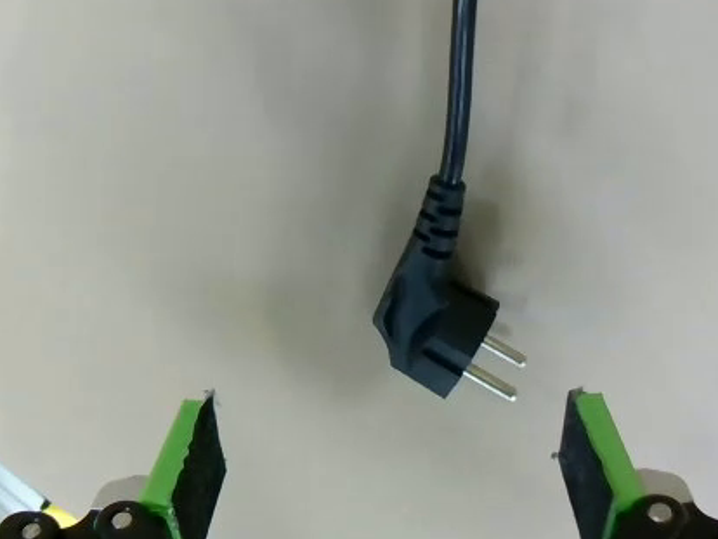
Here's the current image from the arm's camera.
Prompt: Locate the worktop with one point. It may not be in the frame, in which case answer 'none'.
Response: x=82, y=70

